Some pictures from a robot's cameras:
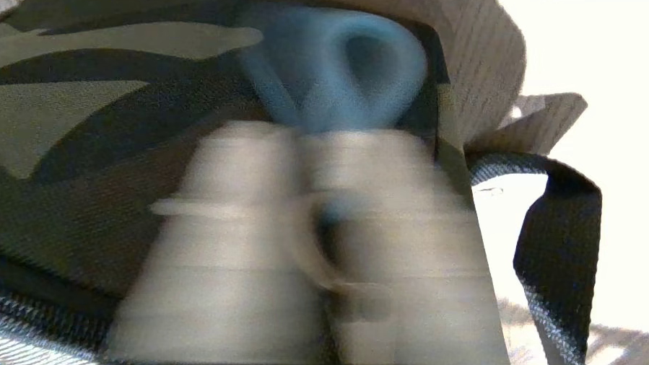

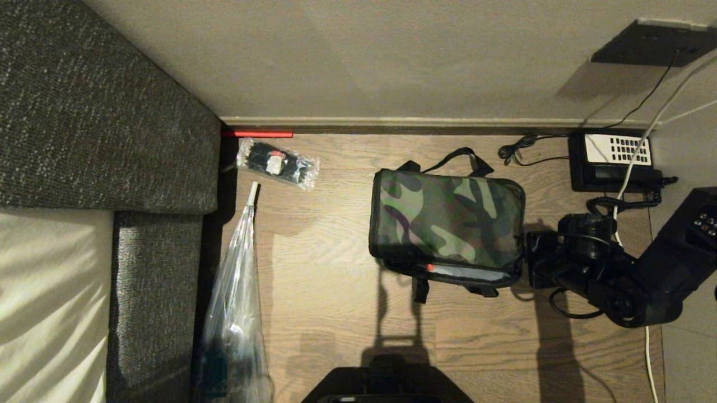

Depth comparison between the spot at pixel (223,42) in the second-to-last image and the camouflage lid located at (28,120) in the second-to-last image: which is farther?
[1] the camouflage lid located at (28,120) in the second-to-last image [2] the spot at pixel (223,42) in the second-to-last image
2
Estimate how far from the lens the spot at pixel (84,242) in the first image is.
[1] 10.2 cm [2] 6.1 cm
1
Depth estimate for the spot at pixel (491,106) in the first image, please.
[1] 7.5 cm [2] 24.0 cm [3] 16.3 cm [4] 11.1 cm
2
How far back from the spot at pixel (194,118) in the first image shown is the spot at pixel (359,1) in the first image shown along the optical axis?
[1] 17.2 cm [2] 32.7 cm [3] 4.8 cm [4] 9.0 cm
4
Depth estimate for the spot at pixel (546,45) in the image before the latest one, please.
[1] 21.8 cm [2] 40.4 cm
1
